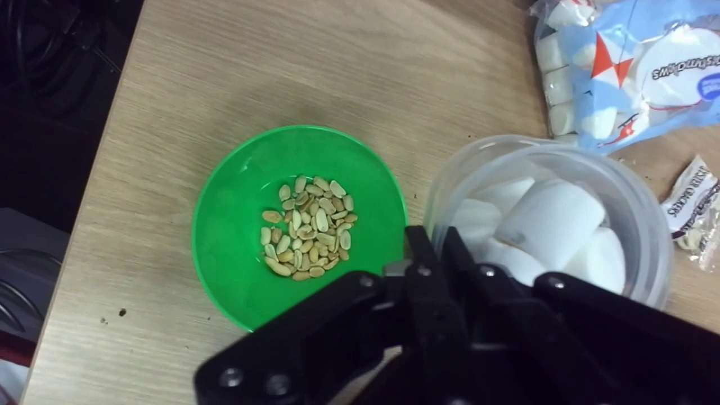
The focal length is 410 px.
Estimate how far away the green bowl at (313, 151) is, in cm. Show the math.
Real size: about 15.8 cm
Edges: (193, 260), (391, 172)
Size in pixels = sqrt((391 - 193)^2 + (260 - 172)^2) = 217 px
Distance from the camera = focal length * real size / size in pixels = 410 * 15.8 / 217 = 29.9 cm
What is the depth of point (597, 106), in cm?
37.9
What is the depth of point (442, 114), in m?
0.385
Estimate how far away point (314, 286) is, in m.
0.349
